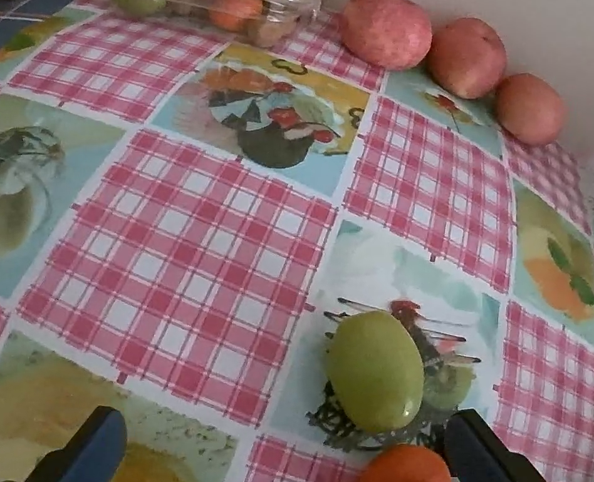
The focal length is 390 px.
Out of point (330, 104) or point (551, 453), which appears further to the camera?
point (330, 104)

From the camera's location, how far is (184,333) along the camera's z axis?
15.5cm

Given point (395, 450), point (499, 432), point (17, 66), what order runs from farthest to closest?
point (17, 66) > point (499, 432) > point (395, 450)

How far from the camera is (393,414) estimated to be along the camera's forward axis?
0.134 metres

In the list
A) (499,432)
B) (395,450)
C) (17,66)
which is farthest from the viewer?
(17,66)

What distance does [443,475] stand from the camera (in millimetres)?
125

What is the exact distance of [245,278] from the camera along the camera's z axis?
17.5cm

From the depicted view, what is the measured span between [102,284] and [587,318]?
1.066 ft

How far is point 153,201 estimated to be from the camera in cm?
18.1

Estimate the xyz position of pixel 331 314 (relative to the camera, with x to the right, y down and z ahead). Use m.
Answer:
(0.016, 0.034, 0.178)

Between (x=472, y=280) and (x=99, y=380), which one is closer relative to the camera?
(x=99, y=380)

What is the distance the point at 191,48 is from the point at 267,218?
154 millimetres

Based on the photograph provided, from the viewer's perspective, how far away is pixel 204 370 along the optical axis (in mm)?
150

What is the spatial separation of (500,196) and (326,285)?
0.166 meters

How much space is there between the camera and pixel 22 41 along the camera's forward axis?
0.220 m

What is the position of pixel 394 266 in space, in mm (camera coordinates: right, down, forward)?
(52, 13, 201)

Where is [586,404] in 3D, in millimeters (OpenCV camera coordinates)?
(208, 105, 197)

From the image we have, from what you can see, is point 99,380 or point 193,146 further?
point 193,146

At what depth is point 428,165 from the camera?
9.70 inches

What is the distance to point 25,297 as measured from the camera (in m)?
0.141

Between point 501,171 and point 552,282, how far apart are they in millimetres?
96

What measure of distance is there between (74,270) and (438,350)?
0.601ft

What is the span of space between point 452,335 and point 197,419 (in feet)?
0.449
